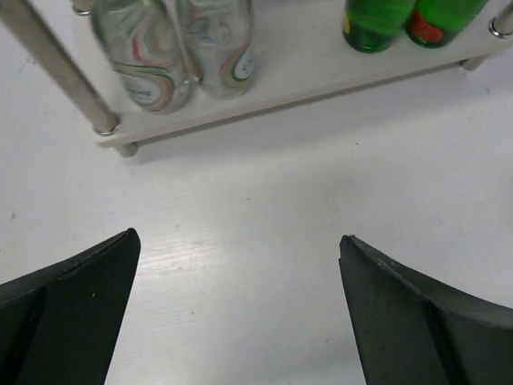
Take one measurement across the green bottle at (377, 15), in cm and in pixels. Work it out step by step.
True size ≈ 6.4 cm
Edges: (344, 15), (410, 15)
Size in pixels = 410 − 344 = 66 px
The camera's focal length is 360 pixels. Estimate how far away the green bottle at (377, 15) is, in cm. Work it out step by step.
Distance = focal length × true size / size in pixels = 360 × 6.4 / 66 = 34.9 cm
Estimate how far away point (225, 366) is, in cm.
37.7
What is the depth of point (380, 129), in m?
0.45
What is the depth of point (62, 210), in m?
0.42
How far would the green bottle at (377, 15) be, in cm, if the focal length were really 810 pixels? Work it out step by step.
Distance = focal length × true size / size in pixels = 810 × 6.4 / 66 = 78.5 cm
